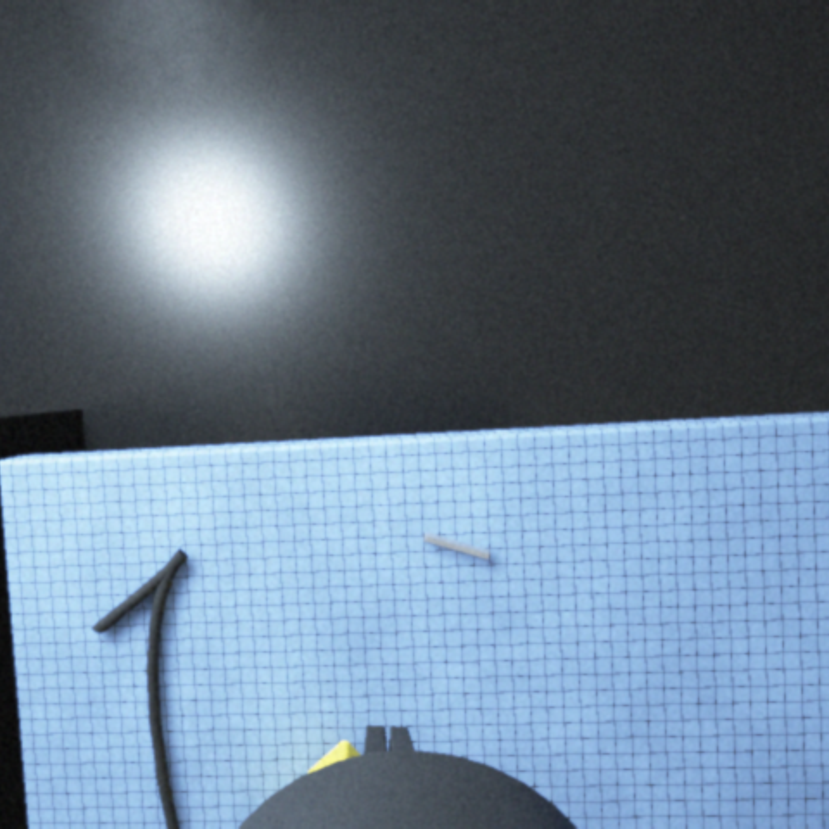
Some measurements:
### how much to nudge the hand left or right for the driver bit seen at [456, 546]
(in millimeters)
44 mm right

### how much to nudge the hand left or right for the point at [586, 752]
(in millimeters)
110 mm right

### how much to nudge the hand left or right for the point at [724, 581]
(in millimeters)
174 mm right

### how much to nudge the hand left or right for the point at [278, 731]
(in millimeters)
45 mm left

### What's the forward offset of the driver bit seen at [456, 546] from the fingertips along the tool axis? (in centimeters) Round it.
19 cm

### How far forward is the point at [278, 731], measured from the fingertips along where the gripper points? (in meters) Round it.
0.20 m

